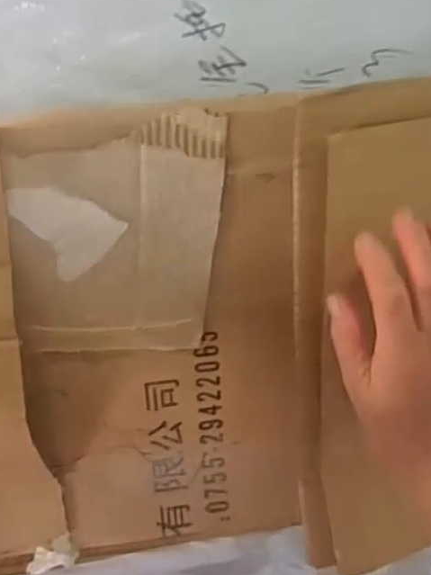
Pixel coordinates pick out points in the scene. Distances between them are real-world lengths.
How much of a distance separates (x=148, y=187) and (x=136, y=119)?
0.156ft

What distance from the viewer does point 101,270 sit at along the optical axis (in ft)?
1.383

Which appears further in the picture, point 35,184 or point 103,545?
point 103,545

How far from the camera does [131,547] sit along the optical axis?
51.4 cm

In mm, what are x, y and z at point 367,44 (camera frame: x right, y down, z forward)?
(115, -187, 441)

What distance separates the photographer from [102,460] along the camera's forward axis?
489 millimetres

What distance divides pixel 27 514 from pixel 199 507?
140mm

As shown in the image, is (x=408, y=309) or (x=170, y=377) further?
(x=170, y=377)

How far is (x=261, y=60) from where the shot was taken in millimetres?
439

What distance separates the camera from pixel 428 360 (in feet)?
1.237

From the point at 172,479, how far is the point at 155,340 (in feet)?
0.427

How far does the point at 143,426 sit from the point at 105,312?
10.9 cm

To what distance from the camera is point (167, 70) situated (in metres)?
0.426

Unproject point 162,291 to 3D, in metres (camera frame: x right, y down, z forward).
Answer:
(-0.041, 0.001, 0.436)

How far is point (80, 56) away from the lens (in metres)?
0.421

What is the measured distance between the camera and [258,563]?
2.108 ft

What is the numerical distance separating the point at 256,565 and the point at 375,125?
18.50 inches

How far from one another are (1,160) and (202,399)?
0.244 m

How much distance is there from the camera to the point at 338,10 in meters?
0.439

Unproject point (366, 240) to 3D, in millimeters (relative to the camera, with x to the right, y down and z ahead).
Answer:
(92, -31, 371)
